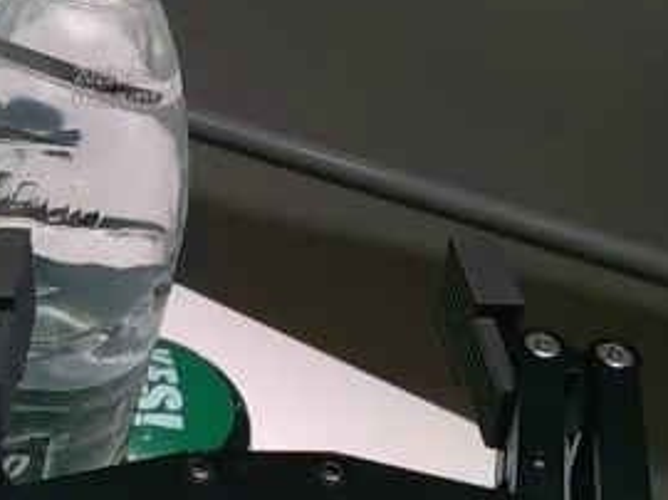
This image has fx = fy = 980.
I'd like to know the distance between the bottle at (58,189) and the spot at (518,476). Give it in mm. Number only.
95

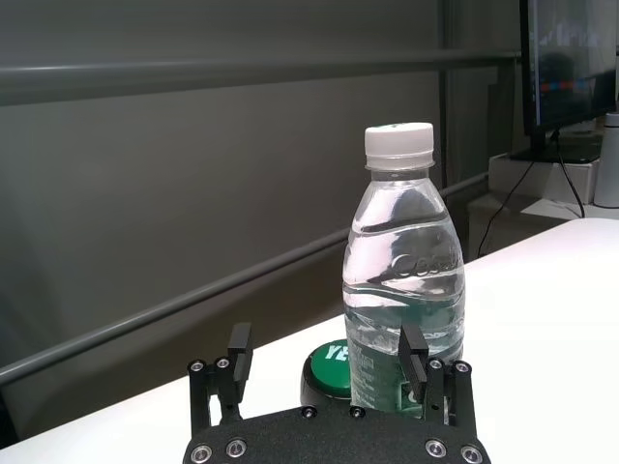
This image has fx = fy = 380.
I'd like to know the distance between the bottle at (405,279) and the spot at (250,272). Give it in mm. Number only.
533

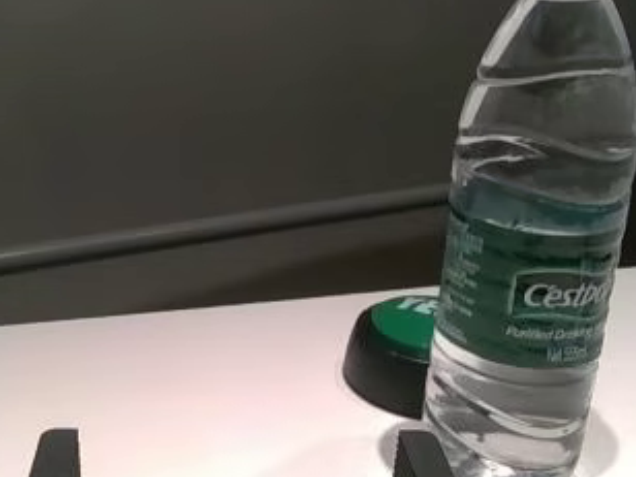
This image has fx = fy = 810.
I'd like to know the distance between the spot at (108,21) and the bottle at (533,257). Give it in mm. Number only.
655

